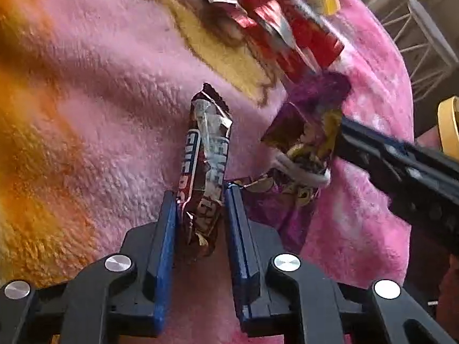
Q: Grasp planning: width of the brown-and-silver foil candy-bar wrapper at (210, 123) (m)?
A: roughly 0.016 m
